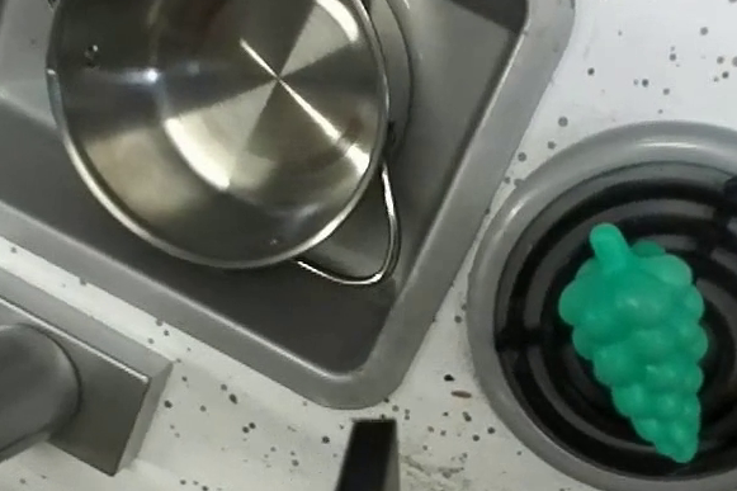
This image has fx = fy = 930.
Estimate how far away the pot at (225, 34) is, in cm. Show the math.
Real size ≈ 13.1 cm
Edge pixels: (47, 75), (407, 99)
Apparent size = √((407 - 47)² + (99 - 75)²) = 361 px
Depth = focal length × real size / apparent size = 930 × 13.1 / 361 = 33.7 cm
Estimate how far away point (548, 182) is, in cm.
30.0
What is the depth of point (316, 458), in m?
0.369
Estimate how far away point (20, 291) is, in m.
0.365
